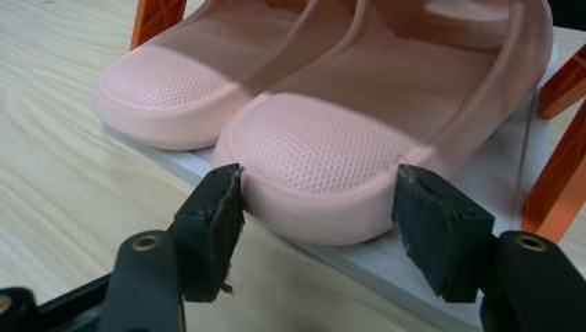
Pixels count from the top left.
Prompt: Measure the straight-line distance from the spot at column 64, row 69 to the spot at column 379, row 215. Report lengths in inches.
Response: It comes to 10.8 in.

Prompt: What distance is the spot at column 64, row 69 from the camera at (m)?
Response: It's 0.240 m away.

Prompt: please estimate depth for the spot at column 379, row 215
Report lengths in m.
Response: 0.092 m from the camera.

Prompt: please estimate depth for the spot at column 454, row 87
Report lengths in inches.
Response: Its depth is about 5.0 in.

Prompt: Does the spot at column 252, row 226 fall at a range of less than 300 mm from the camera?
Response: Yes.

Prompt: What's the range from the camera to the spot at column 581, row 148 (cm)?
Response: About 10.0 cm from the camera.

